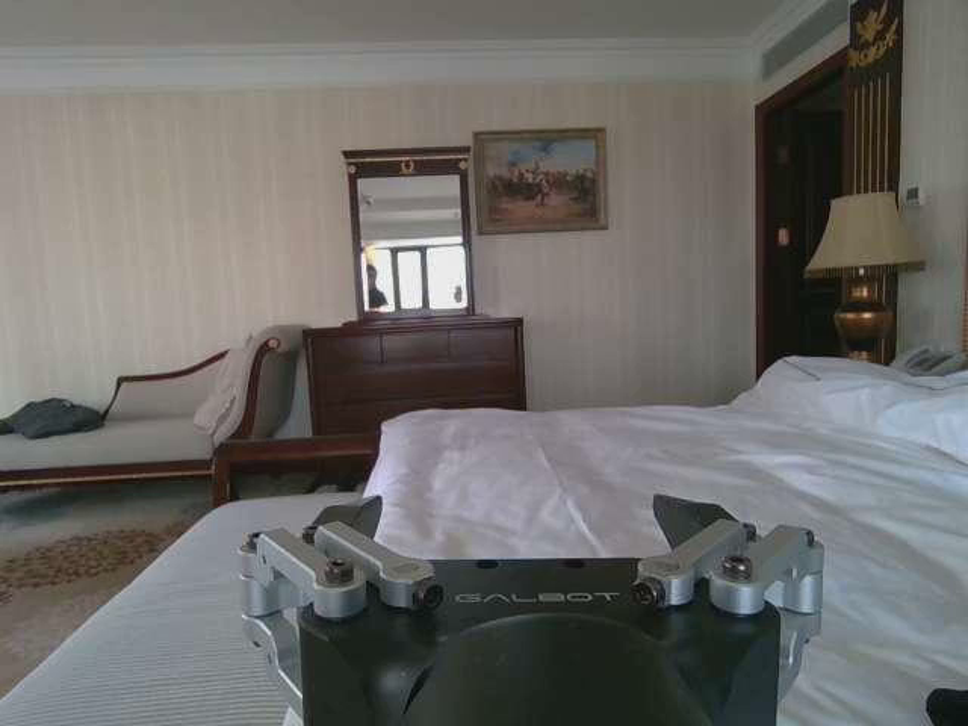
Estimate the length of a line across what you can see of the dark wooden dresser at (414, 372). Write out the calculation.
True size ~ 114.9 cm
Endpoints: (309, 381), (524, 364)
Apparent size = sqrt((524 - 309)**2 + (381 - 364)**2) = 216 px
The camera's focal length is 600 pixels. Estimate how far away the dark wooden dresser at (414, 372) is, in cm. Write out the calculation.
Depth = focal length * true size / apparent size = 600 * 114.9 / 216 = 319.2 cm
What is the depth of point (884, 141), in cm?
261.0
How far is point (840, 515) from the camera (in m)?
0.815
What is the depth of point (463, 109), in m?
3.534
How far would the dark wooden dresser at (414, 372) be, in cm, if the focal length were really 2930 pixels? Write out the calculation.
Depth = focal length * true size / apparent size = 2930 * 114.9 / 216 = 1558.6 cm
